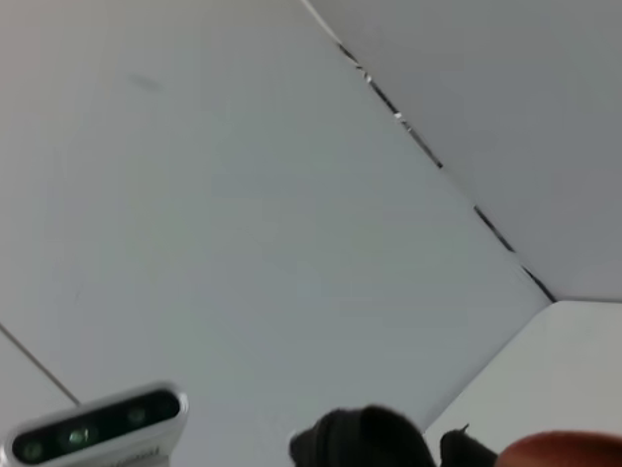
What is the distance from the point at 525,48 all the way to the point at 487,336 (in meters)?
0.329

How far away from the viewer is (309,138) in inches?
29.97

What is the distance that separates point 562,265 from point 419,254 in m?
0.131

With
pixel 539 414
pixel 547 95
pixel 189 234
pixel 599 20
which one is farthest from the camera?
pixel 189 234

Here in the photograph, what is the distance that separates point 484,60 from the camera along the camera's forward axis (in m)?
0.609

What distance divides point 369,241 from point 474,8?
0.264 meters

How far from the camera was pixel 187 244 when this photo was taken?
73.3 centimetres

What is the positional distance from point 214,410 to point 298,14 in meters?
0.373

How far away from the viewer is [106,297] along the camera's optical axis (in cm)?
71.4

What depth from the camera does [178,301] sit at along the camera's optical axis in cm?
72.9

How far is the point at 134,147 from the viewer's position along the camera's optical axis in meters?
0.723

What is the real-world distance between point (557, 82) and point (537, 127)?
0.061 metres

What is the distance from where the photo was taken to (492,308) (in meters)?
0.801

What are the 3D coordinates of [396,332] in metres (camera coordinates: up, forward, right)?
(-0.096, 0.778, 0.083)

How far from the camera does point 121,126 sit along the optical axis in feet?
2.365

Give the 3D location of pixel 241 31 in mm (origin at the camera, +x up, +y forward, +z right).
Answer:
(184, 747, -63)

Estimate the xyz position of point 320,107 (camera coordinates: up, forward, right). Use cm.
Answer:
(11.8, 76.4, 0.9)

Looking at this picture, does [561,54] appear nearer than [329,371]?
Yes

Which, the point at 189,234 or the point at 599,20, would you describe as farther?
the point at 189,234

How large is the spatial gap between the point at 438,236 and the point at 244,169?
20.0 cm

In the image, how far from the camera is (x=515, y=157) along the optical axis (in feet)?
2.205

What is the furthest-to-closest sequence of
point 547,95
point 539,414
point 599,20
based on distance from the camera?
point 539,414 → point 547,95 → point 599,20

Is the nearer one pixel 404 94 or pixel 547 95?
pixel 547 95
